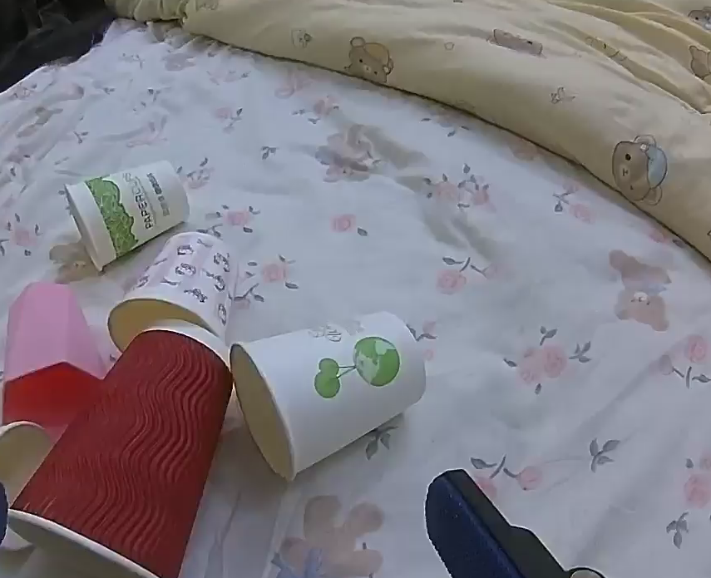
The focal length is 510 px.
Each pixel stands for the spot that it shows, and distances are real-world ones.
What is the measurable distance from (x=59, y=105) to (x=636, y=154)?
0.632 meters

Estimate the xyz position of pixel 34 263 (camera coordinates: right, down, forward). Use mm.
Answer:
(-264, -26, 366)

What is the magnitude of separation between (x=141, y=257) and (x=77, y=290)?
56mm

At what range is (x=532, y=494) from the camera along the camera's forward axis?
237 millimetres

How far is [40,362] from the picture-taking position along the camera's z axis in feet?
0.738

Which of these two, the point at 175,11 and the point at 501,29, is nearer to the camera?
the point at 501,29

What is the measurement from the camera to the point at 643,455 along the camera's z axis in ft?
0.789

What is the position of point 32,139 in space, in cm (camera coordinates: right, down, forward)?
(-36.0, -18.5, 48.8)

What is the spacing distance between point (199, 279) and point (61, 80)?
1.770ft

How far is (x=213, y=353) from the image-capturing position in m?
0.249

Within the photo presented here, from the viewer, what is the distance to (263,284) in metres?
0.343

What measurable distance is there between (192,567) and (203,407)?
0.267 feet

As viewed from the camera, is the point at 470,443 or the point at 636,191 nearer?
the point at 470,443

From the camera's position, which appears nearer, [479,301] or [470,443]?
[470,443]

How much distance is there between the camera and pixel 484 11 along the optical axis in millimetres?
498

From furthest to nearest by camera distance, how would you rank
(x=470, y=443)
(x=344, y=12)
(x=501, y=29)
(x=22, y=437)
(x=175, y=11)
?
(x=175, y=11) > (x=344, y=12) > (x=501, y=29) > (x=470, y=443) > (x=22, y=437)

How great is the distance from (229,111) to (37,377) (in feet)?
1.227

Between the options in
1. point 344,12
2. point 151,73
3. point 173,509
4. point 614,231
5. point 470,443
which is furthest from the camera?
point 151,73

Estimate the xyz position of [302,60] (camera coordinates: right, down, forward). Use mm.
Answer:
(-49, -267, 558)

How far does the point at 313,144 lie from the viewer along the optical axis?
459mm

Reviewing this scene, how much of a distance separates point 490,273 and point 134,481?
0.838ft

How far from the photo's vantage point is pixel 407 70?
1.545ft

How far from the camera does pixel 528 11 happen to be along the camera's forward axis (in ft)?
1.656
